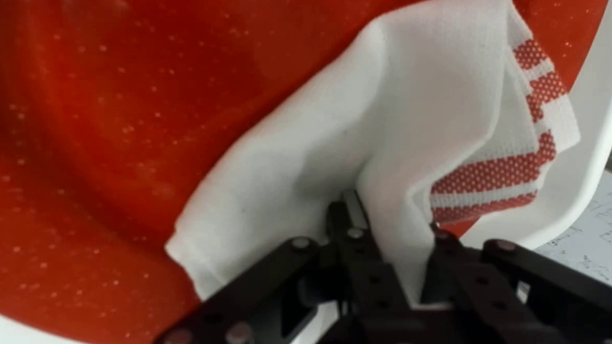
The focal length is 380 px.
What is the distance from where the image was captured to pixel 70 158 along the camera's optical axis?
0.399ft

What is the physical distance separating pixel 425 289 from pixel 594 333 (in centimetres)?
4.5

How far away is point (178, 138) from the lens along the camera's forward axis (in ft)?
0.444

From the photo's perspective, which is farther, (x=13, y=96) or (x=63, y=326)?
(x=63, y=326)

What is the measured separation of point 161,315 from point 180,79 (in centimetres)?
9.4

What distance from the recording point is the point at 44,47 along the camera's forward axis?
0.351ft

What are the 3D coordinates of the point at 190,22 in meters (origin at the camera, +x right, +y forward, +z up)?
(-0.036, 0.119, 0.047)

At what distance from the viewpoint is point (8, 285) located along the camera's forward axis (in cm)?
12.4

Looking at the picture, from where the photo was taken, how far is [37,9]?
0.335 feet

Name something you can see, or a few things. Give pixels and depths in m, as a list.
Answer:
- round red plate (137, 128): 0.128 m

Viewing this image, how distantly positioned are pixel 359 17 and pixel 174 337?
12.0 centimetres

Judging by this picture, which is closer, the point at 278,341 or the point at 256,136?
the point at 278,341

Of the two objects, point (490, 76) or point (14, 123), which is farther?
point (490, 76)

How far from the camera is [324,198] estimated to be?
15.8cm

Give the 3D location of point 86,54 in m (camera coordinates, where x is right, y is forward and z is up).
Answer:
(-0.065, 0.113, 0.035)

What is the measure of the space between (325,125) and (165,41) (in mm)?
62

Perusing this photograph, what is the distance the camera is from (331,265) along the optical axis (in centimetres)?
12.0

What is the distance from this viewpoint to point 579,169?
0.235 m
